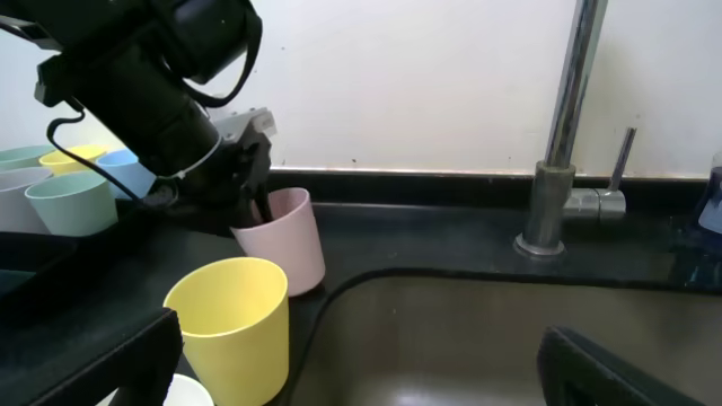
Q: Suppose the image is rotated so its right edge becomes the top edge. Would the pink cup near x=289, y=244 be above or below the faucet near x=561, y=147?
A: Below.
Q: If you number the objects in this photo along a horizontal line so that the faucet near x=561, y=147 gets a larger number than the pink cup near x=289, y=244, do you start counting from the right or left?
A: Left.
